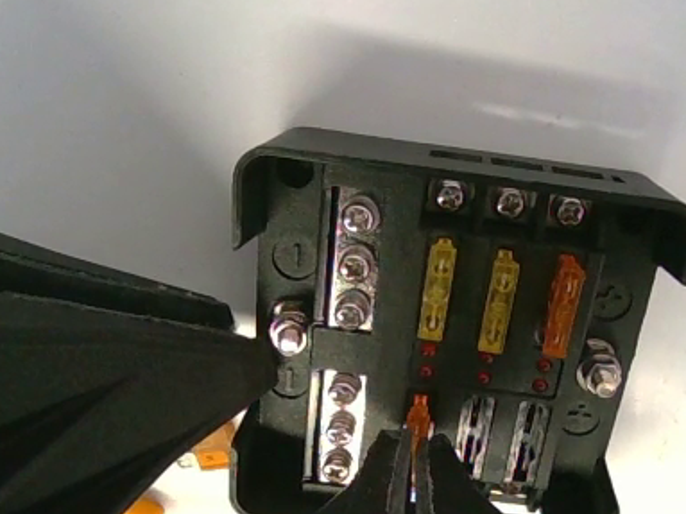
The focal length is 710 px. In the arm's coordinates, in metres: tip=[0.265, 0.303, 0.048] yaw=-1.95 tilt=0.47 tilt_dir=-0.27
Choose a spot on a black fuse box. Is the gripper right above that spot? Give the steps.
Black fuse box: pixel (463, 291)
Spot straight below the gripper: (403, 428)
Gap right in the image ≈ 0.013 m
Gap up in the image ≈ 0.032 m
Image right, in the arm's axes = (cos(yaw), sin(yaw)) = (cos(-1.95), sin(-1.95)) = (-0.370, -0.929)
Image up, in the arm's axes = (-sin(yaw), cos(yaw)) = (0.929, -0.370)
Move = gap right × image right + gap up × image up = 0.013 × (-0.370, -0.929) + 0.032 × (0.929, -0.370) = (0.025, -0.024) m
New position = tip + move = (0.265, 0.303) + (0.025, -0.024) = (0.290, 0.279) m
Distance to move = √(0.025² + (-0.024)²) = 0.035 m
Lined up (within 0.02 m)? 0.035 ≥ 0.02, so no
